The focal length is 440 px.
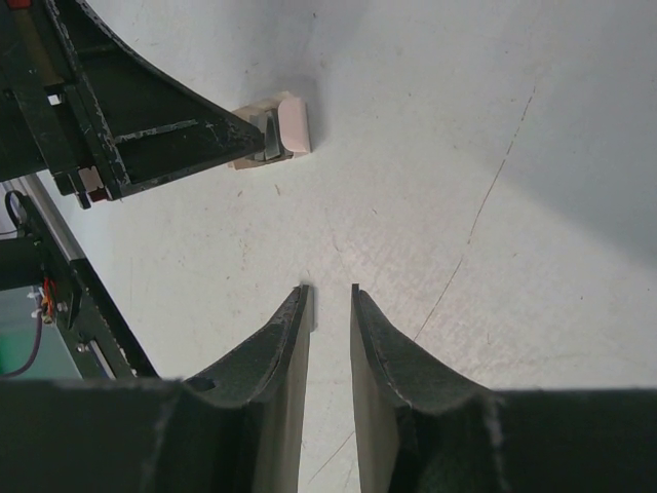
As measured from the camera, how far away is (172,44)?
0.325 m

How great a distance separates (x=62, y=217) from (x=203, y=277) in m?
0.307

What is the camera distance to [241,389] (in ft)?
0.229

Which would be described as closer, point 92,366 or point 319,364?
point 319,364

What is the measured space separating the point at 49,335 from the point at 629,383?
67.6cm

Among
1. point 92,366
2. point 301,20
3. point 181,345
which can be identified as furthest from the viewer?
point 92,366

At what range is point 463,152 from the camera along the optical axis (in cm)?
18.9

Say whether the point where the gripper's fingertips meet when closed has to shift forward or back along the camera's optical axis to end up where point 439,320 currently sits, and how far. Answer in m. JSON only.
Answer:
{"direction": "forward", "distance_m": 0.058}

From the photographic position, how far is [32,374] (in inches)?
27.98

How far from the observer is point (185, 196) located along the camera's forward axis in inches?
13.41

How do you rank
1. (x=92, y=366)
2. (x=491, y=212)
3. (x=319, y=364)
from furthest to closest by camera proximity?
(x=92, y=366), (x=319, y=364), (x=491, y=212)

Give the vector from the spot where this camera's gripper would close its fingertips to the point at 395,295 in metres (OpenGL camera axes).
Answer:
(0.034, -0.008, -0.073)

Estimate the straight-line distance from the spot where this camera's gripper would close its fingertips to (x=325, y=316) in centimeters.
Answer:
11.1

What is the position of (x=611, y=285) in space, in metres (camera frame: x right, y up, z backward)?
(0.103, -0.014, -0.159)

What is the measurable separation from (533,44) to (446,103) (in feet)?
0.130

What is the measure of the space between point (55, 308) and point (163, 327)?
9.73 inches

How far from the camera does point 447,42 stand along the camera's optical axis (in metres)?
0.187

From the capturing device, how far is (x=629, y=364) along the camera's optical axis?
158 mm

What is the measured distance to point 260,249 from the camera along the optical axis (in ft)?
0.950

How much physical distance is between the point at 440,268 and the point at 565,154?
7.1 cm

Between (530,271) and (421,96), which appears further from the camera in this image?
(421,96)

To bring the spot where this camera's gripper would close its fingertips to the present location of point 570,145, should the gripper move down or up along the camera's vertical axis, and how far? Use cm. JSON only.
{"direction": "up", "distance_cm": 5.4}

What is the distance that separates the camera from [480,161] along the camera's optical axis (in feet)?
0.606

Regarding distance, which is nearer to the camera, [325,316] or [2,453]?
[2,453]

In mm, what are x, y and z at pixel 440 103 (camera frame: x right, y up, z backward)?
(49, 63, -193)

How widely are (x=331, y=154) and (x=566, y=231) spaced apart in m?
0.123

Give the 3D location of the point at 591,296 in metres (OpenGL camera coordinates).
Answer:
(0.099, -0.019, -0.163)
